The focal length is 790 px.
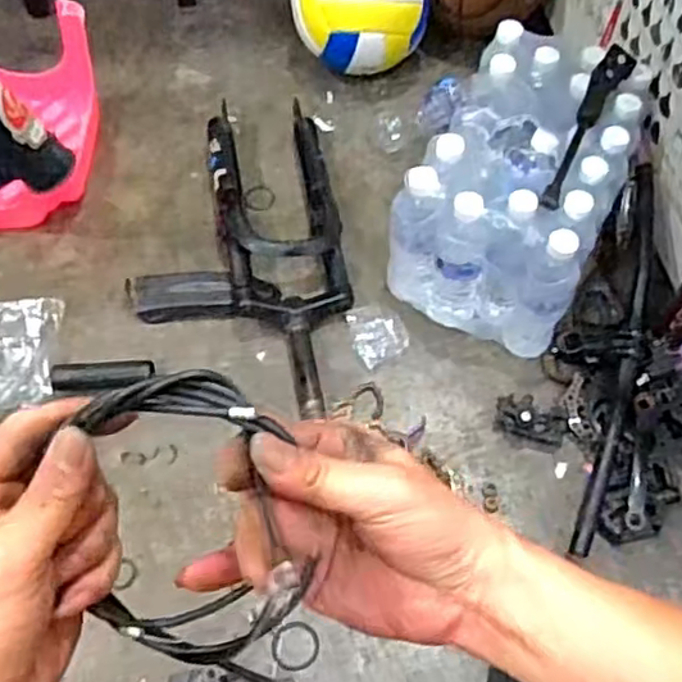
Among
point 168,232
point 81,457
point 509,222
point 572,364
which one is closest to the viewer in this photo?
point 81,457

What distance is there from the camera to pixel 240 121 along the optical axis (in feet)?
4.05

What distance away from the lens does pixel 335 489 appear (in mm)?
328

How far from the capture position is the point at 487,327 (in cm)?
103.5

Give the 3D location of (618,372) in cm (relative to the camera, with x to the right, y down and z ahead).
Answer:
(33.8, 3.8, 93.4)

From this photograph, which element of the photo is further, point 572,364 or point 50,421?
point 572,364

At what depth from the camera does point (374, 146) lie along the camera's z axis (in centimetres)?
121.4

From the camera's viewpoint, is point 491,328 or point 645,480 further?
point 491,328

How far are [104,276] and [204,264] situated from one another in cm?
13.6

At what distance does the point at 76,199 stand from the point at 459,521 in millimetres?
993

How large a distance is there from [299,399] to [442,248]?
0.848 ft

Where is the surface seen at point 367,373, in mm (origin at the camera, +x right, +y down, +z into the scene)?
(36, 43, 1014)

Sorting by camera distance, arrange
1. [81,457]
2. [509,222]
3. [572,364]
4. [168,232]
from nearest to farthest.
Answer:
[81,457] < [509,222] < [572,364] < [168,232]

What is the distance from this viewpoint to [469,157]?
939mm

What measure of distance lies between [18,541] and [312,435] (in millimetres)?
130

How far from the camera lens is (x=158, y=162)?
121.2 cm

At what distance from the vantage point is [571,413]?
97.2 cm

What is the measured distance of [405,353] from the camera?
1.02 metres

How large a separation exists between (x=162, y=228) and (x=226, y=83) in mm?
301

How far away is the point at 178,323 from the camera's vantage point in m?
1.08

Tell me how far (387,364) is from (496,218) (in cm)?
24.5

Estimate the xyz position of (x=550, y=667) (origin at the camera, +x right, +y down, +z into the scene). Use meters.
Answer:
(0.091, 0.141, 0.330)

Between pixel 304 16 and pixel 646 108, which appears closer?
pixel 646 108
